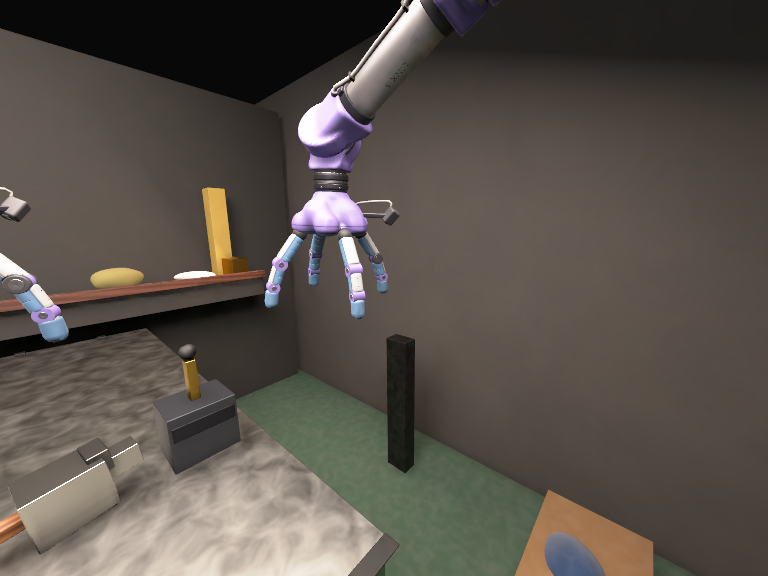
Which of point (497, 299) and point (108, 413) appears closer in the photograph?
point (108, 413)

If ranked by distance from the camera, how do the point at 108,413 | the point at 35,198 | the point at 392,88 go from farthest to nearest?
the point at 35,198 → the point at 108,413 → the point at 392,88

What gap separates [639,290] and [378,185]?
4.404 ft

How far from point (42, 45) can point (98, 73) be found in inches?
7.47

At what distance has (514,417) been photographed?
1.458 metres

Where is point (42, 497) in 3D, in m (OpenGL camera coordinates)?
(-0.514, -0.315, -0.451)

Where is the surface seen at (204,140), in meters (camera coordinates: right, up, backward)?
(-1.146, 0.941, -1.911)

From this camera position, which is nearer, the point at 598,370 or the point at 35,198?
the point at 598,370

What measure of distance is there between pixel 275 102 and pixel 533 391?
2.645 metres

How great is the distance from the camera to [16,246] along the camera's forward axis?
1.393m

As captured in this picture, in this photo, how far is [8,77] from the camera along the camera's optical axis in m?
1.320

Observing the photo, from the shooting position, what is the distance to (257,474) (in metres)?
0.600

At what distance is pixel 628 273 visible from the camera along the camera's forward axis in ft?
3.567

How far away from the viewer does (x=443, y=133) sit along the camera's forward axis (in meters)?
1.469

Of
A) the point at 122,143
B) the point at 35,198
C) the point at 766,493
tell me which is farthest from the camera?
the point at 122,143

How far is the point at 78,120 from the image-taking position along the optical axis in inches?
58.75

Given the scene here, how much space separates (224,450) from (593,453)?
1.406m

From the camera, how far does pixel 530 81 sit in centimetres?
119.4

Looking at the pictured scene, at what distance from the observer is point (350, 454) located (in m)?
1.703

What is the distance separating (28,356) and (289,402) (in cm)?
138.1

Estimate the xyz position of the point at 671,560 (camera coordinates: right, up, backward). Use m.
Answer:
(1.092, -1.035, -1.137)

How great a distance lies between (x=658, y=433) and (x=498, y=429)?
0.628m

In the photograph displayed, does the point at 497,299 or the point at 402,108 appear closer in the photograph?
the point at 497,299
